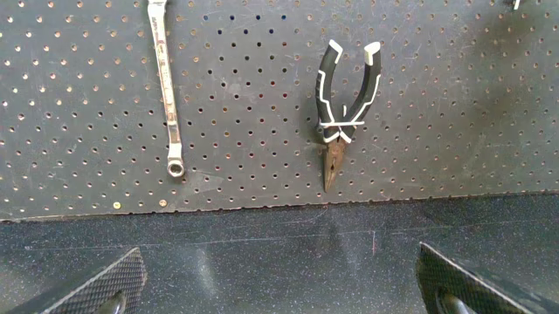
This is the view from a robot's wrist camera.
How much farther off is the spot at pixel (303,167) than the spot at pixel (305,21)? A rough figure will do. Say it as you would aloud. Four centimetres.
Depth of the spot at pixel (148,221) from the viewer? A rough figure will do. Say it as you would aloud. Thirty-two centimetres.
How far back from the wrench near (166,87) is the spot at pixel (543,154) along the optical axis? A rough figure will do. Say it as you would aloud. Six centimetres.
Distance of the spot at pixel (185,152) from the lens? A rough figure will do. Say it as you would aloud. Thirty-one centimetres.
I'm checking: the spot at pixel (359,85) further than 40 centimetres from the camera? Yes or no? No.
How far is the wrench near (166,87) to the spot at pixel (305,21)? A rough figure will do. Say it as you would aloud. Sixteen centimetres.
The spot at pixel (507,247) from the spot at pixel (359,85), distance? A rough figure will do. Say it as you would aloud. Twenty-three centimetres.
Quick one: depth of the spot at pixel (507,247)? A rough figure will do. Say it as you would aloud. Twenty-nine centimetres.
